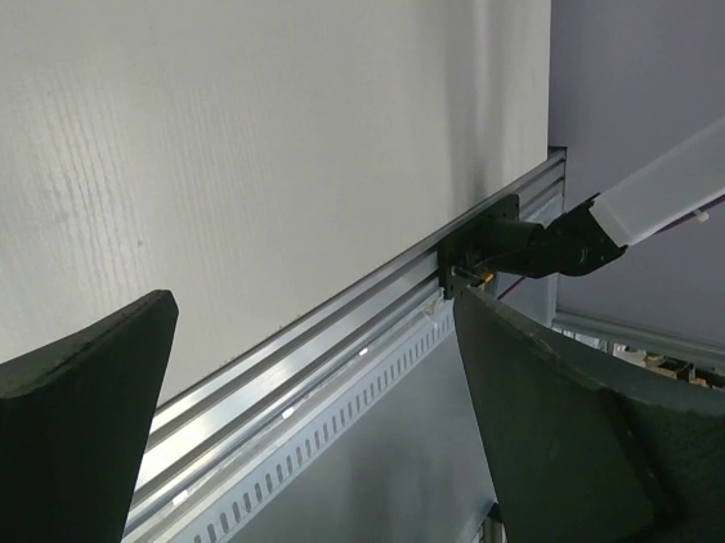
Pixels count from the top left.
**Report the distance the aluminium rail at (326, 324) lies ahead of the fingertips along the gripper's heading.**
12.6 cm

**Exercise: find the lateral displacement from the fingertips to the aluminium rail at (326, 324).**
right: 1.0 cm

